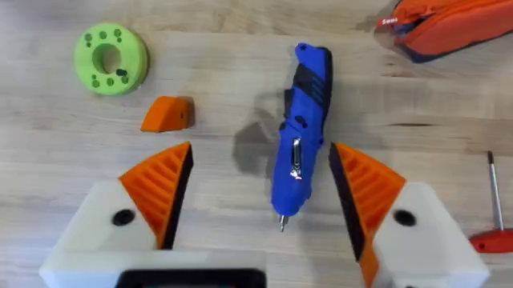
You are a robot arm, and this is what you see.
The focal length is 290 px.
Looking through the camera, the screw at x=121, y=74 is about 14 in away.
To grasp the blue screwdriver at x=300, y=136, the gripper must open about 2 in.
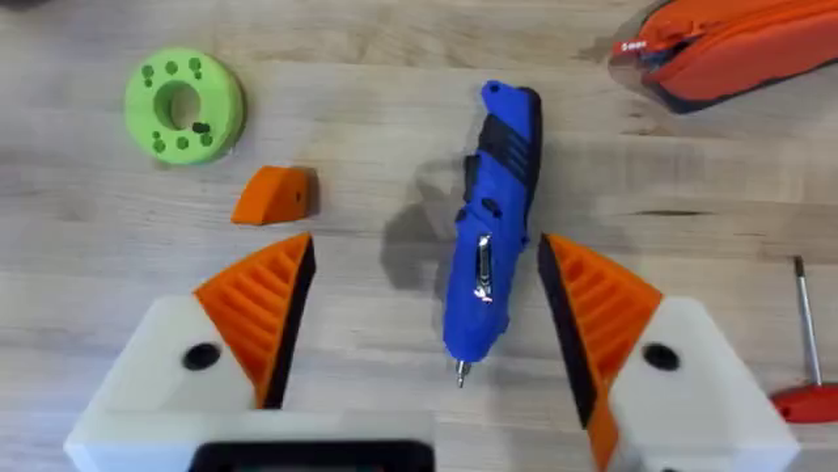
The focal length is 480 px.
Looking through the camera, the green disc at x=183, y=106 is about 15 in away.
To grasp the green disc at x=183, y=106, the gripper must open about 4 in.
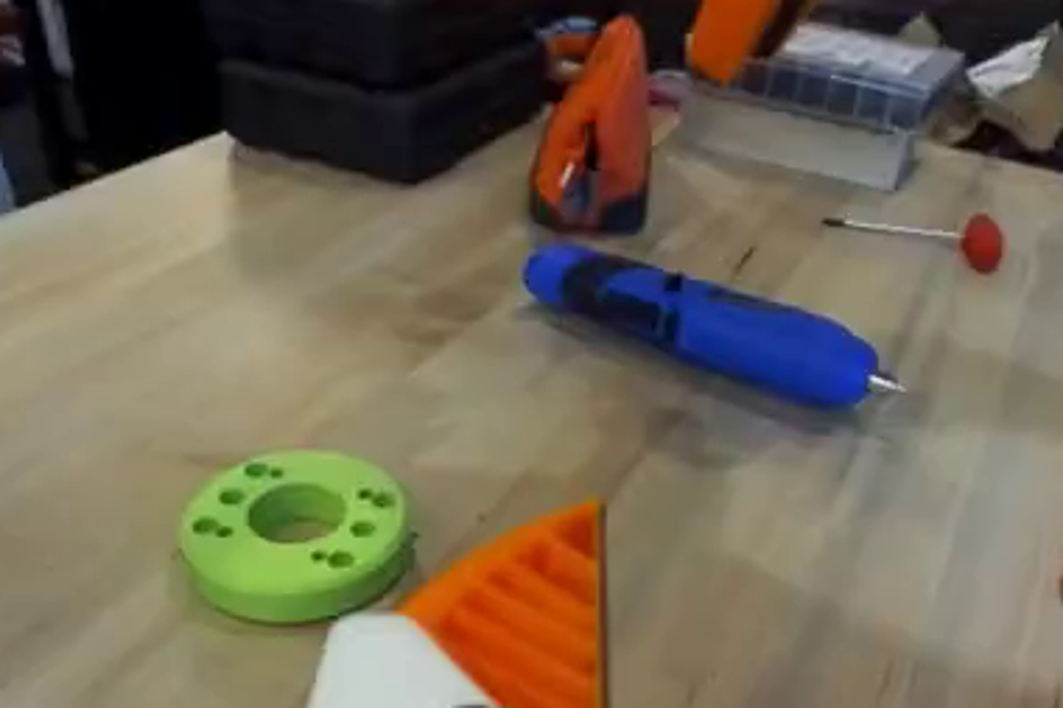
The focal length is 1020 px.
Looking through the camera, the lime-green disc at x=295, y=530 is about 17 in away.
